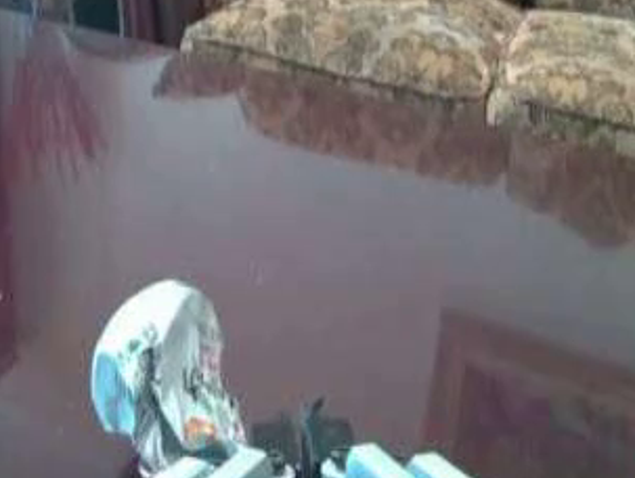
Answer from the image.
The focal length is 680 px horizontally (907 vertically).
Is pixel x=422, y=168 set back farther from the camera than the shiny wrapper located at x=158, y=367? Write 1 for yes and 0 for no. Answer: 1
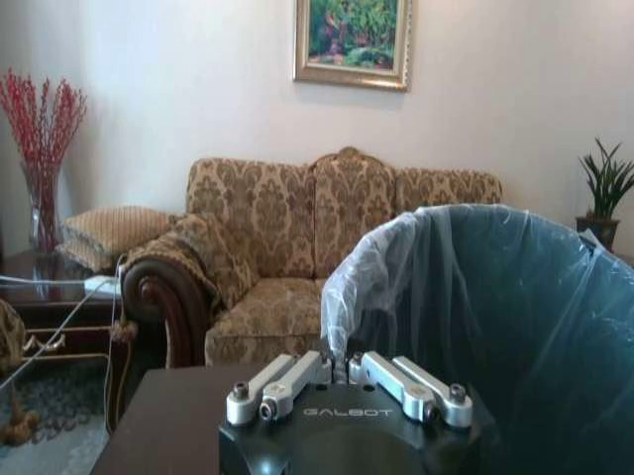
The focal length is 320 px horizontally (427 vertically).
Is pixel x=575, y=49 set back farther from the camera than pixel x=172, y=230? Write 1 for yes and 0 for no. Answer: 1
